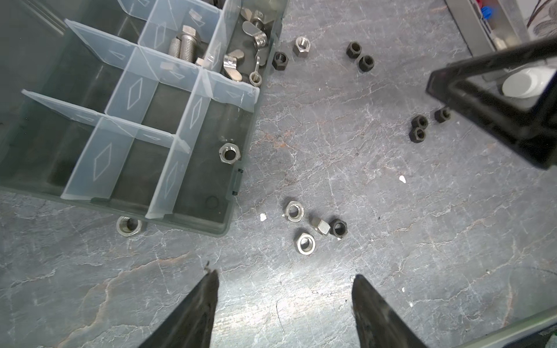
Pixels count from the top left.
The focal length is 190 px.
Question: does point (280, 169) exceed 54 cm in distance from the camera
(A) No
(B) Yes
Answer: (A) No

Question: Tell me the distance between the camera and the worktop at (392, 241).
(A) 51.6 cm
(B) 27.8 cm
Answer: (B) 27.8 cm

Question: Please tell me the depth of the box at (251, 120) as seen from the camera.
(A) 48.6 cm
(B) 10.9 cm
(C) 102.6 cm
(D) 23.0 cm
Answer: (D) 23.0 cm

